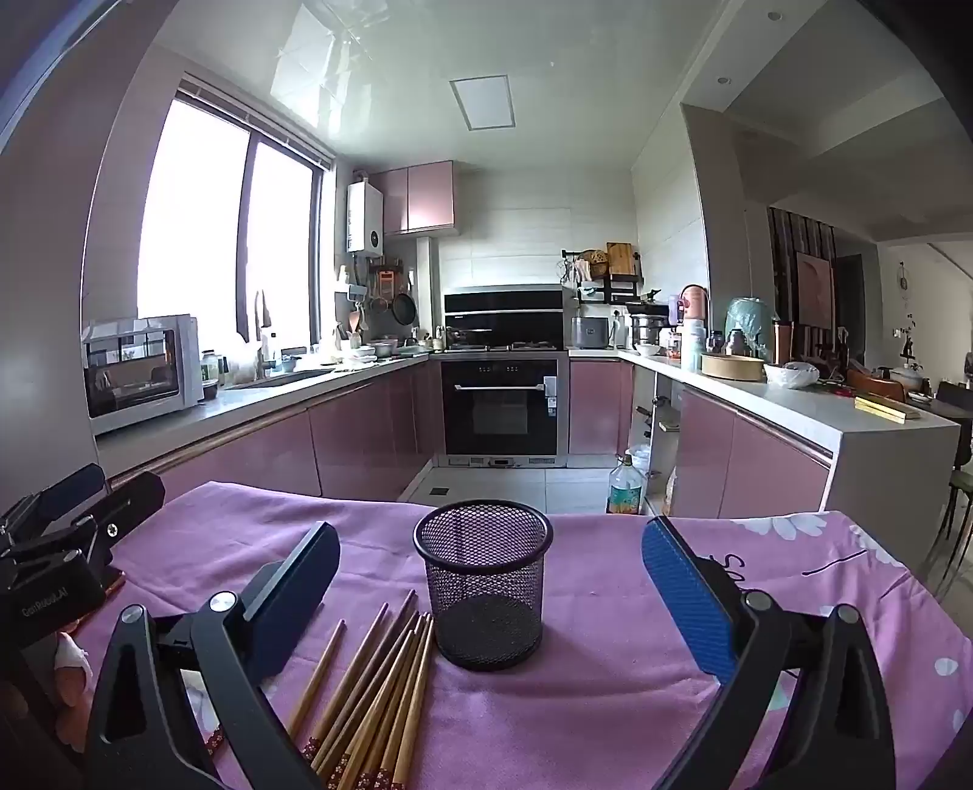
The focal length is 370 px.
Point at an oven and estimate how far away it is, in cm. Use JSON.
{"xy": [505, 401], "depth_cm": 234.7}
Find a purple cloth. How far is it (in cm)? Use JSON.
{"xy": [613, 692], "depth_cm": 17.9}
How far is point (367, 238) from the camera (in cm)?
221.7
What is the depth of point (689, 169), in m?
1.33
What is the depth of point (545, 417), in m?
2.34
